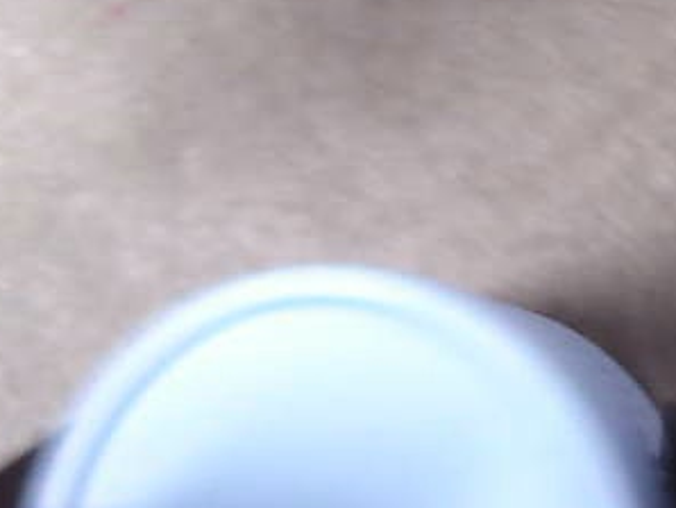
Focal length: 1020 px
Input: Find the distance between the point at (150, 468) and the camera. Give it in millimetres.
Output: About 99 mm from the camera.
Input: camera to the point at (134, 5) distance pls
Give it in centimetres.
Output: Estimated at 23.5 cm.
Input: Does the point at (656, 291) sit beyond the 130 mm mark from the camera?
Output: Yes
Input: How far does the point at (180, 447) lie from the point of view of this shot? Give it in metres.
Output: The camera is 0.099 m from the point at (180, 447).
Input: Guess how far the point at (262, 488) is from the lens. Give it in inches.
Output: It's about 3.8 in away.
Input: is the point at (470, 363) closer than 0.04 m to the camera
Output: No
